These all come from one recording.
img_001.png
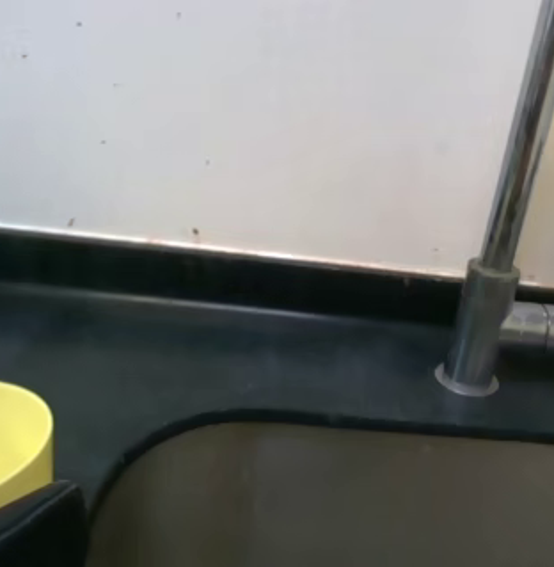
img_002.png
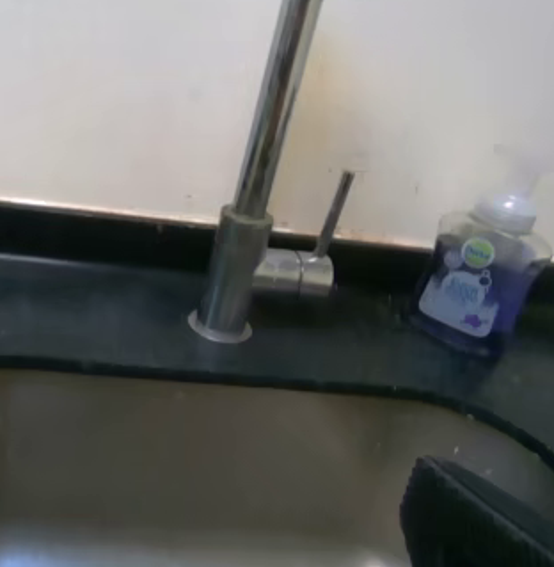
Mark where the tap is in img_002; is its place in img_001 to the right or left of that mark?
right

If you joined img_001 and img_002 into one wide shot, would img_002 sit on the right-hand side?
yes

